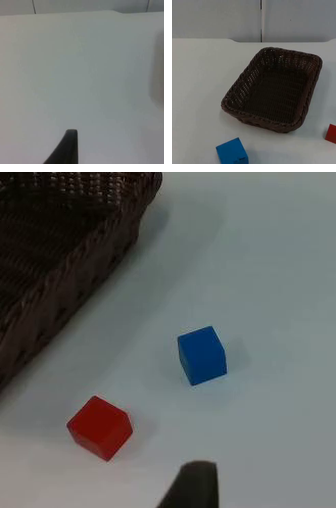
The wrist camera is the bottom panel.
Would a ruler show the small blue cube near (201, 356) as wider than 56 mm?

Nope.

Depth estimate for the small blue cube near (201, 356), please.

Around 455 mm.

